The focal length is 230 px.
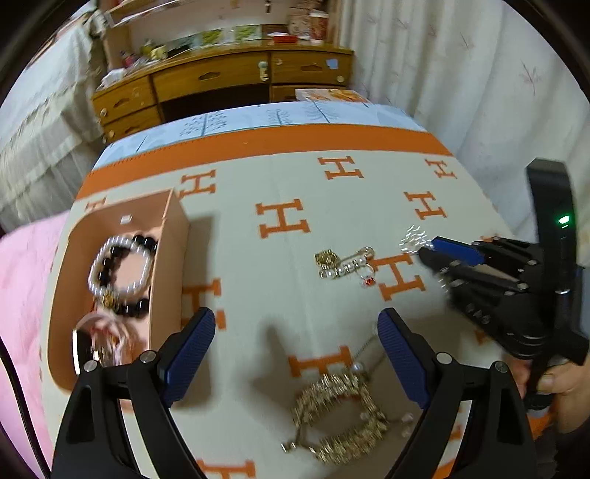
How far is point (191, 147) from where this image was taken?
0.29m

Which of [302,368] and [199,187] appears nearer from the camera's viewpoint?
[302,368]

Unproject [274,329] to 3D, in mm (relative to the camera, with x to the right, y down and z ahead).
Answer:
(-14, 59, 162)

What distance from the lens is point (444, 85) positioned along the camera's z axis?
1.152 feet

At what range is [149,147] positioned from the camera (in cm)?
30.1

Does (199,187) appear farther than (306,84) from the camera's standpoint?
No

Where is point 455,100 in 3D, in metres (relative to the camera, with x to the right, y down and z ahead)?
(0.391, -0.360, 0.348)

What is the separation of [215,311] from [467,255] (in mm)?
223

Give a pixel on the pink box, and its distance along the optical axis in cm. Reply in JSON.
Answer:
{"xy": [173, 236], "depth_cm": 16.8}

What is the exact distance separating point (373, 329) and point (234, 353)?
4.22 inches

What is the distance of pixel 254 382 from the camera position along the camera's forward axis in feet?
0.46

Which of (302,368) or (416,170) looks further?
(416,170)

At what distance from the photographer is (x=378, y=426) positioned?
118mm

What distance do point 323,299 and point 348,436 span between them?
0.11 m

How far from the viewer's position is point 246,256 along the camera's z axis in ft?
0.64

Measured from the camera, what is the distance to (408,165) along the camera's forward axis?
0.28 meters

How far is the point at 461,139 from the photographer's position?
0.36 meters

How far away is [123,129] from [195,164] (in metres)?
0.93
